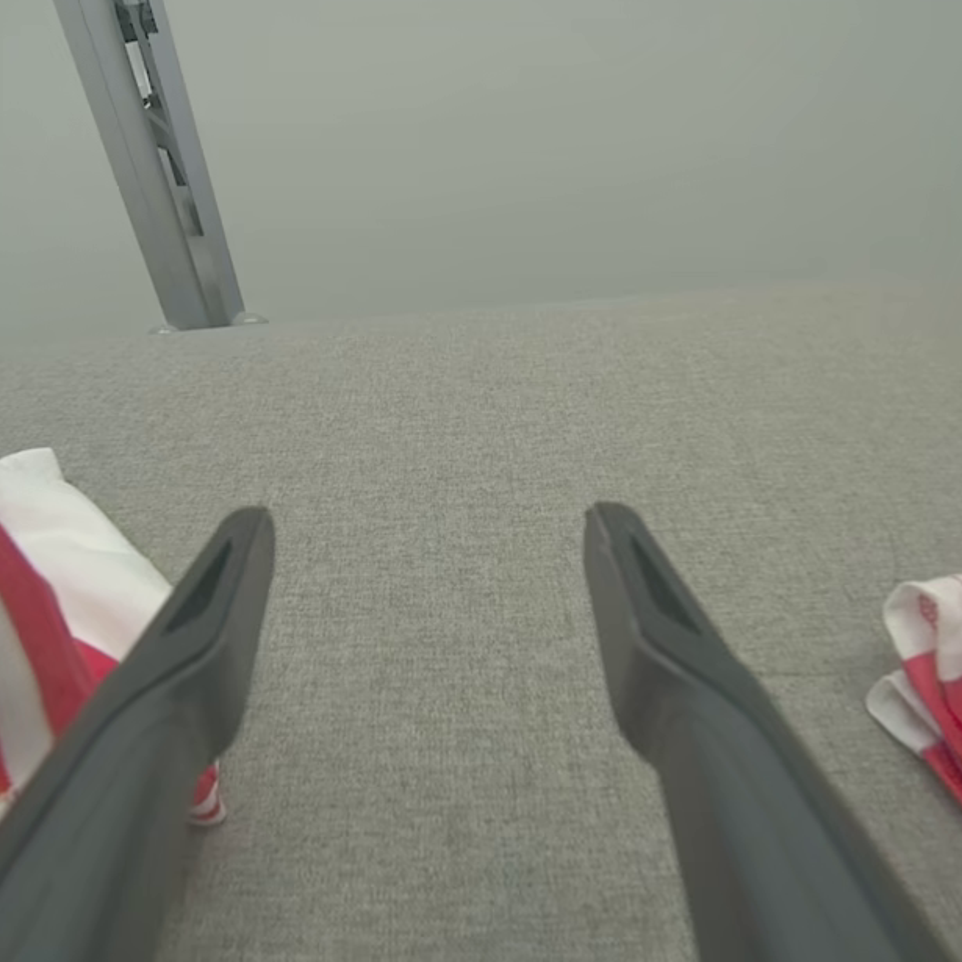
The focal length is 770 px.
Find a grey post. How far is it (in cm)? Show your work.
Position in the image: (122, 71)
Edge pixels: (84, 89), (179, 63)
Apparent size = √((179 - 84)² + (89 - 63)²) = 98 px
Actual size ≈ 7.5 cm
Depth = focal length × actual size / apparent size = 770 × 7.5 / 98 = 58.9 cm
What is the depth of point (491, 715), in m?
0.177
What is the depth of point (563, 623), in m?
0.196
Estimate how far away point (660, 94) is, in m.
0.558
